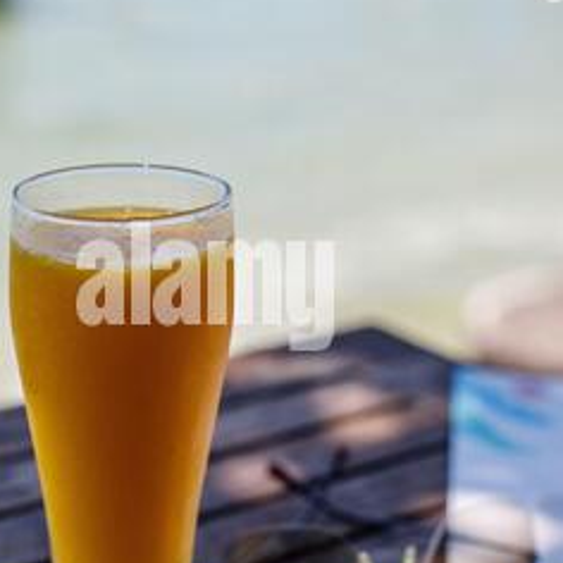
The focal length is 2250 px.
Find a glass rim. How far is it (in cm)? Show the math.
Pixel: (125, 170)
Endpoints: (13, 196), (230, 194)
Size in the image = √((230 - 13)² + (196 - 194)²) = 217 px
Real size ≈ 7.1 cm
Depth = focal length × real size / size in the image = 2250 × 7.1 / 217 = 73.6 cm
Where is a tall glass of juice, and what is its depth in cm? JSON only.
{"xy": [120, 447], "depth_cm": 73.0}
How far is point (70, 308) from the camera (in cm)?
71.4
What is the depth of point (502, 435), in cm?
99.4
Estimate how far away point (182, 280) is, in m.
0.718
